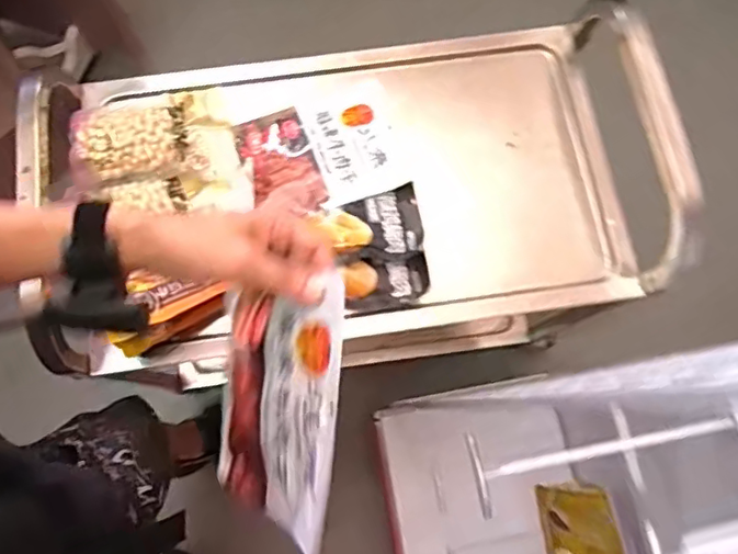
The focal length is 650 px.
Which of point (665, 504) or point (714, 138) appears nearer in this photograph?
point (665, 504)

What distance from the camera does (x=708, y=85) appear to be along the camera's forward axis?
2311 mm

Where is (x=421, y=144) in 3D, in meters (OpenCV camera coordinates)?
(0.068, -0.176, 0.846)

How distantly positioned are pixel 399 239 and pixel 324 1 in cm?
140.1

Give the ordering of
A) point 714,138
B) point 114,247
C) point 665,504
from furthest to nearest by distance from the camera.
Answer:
1. point 714,138
2. point 665,504
3. point 114,247

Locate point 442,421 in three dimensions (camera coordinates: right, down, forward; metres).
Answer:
(0.132, 0.260, 1.227)

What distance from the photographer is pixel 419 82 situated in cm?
87.6

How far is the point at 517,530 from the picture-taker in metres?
1.213

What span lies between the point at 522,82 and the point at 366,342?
59.9 cm

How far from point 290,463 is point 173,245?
169mm

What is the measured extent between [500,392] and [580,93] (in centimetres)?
57.5

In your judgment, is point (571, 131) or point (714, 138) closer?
point (571, 131)

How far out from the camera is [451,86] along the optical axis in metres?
0.883

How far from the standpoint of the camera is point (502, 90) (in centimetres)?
89.0

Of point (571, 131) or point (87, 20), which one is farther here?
point (87, 20)

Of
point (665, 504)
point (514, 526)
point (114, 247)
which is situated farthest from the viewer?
point (514, 526)

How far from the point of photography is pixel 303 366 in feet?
1.487

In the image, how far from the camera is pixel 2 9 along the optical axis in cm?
142.9

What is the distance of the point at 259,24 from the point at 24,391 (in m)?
1.247

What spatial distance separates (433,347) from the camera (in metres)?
1.318

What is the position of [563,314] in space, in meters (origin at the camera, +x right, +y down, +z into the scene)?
(0.364, 0.066, 1.262)

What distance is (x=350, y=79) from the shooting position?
87.5cm

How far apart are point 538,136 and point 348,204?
0.285 m
